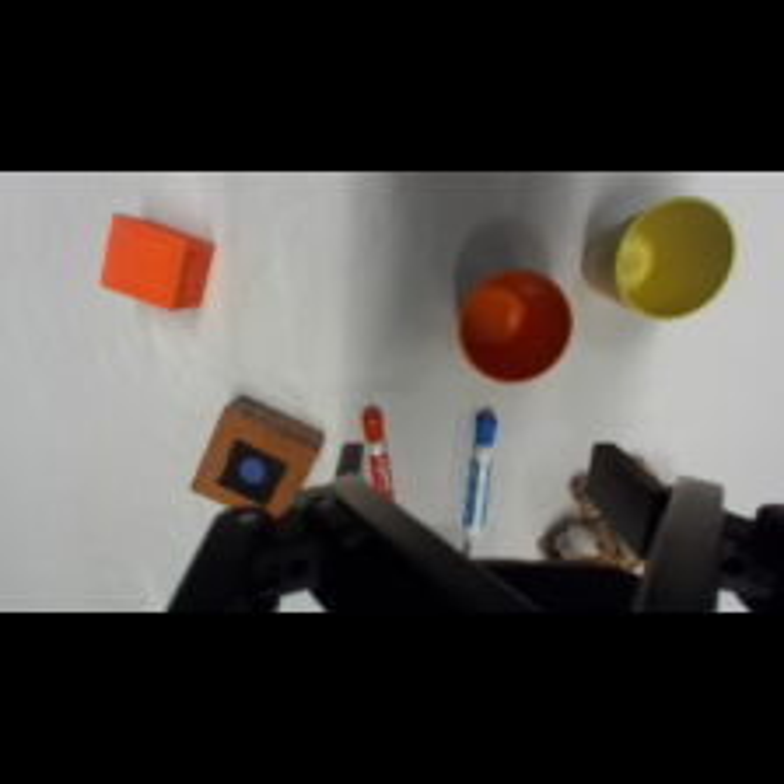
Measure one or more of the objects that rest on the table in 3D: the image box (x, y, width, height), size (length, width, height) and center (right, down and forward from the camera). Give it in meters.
- orange block: [102, 217, 112, 95], [0.062, 0.058, 0.051], [-0.181, -0.103, 0.341] m
- yellow cup: [584, 196, 151, 126], [0.083, 0.078, 0.082], [0.192, -0.096, 0.323] m
- orange cup: [458, 270, 116, 115], [0.081, 0.070, 0.072], [0.095, -0.052, 0.341] m
- brown wooden block: [192, 396, 134, 118], [0.093, 0.086, 0.038], [-0.119, 0.060, 0.389] m
- blue marker: [466, 410, 31, 146], [0.141, 0.020, 0.018], [0.083, 0.088, 0.405] m

